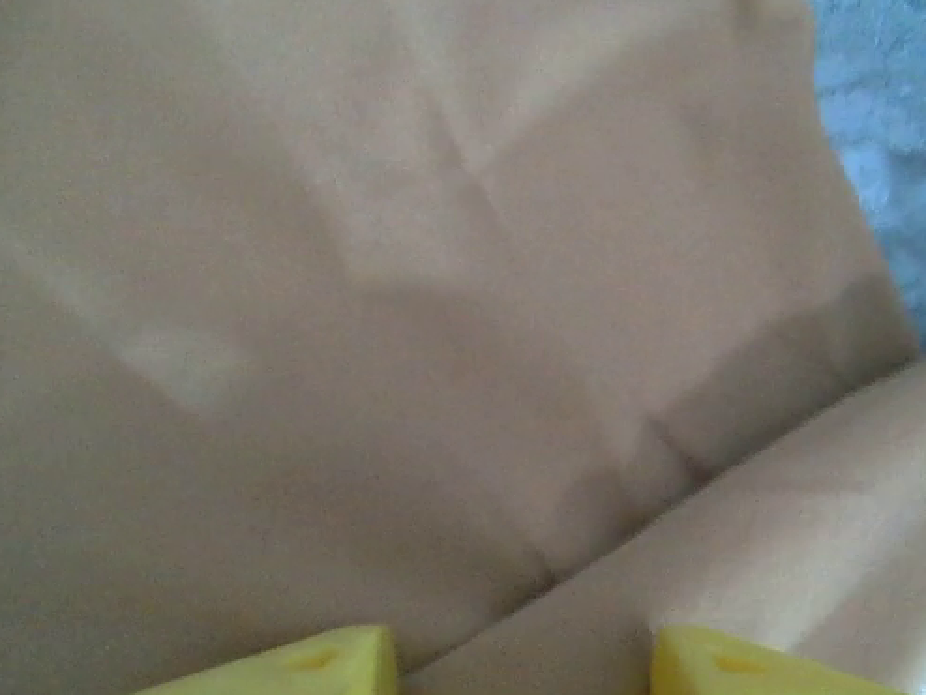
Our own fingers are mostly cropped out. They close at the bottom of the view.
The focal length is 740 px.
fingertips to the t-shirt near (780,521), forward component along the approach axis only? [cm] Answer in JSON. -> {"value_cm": 1.9}
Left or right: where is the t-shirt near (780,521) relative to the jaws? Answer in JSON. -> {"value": "right"}
